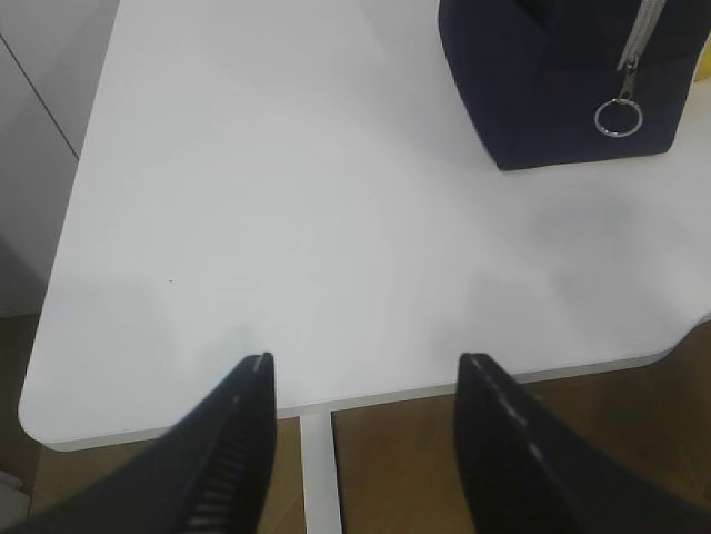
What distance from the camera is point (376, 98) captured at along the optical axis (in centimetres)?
45.4

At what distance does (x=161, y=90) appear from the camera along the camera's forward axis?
44.9cm

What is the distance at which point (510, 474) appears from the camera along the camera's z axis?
0.09 m

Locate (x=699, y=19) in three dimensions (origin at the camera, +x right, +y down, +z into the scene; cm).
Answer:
(21.8, -14.5, 34.9)

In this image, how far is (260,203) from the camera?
0.39m

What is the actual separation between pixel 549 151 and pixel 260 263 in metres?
0.23

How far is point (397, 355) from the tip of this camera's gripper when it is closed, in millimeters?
208

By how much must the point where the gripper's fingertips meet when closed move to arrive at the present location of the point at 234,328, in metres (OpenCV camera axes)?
(-0.075, 0.017, 0.211)

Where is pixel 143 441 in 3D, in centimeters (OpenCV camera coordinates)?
(-12.0, 10.9, 31.2)

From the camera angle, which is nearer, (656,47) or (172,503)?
(172,503)

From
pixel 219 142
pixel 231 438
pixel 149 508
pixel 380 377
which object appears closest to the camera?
pixel 149 508

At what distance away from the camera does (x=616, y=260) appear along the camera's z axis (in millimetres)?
369

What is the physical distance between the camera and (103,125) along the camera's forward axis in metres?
0.43

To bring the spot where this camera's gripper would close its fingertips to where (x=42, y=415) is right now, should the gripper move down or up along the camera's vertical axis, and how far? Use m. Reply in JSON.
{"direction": "down", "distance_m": 0.059}

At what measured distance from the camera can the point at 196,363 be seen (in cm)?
31.9

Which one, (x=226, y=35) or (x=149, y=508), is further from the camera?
(x=226, y=35)

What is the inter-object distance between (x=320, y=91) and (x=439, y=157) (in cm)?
11.8

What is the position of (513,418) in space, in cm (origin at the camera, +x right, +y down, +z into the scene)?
(2.6, 2.7, 8.8)

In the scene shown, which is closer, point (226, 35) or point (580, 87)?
point (580, 87)

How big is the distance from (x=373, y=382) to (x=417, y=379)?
2.5 cm

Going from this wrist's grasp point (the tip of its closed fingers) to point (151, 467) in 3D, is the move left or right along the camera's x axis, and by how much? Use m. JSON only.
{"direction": "left", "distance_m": 0.030}

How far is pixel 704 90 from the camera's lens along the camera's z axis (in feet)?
1.55

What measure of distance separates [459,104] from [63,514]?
43.4 cm

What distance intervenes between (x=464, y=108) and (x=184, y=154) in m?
0.23

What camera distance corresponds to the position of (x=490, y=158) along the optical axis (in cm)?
41.8

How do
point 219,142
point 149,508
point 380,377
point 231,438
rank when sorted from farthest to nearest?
point 219,142, point 380,377, point 231,438, point 149,508

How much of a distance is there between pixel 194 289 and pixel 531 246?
0.736 feet
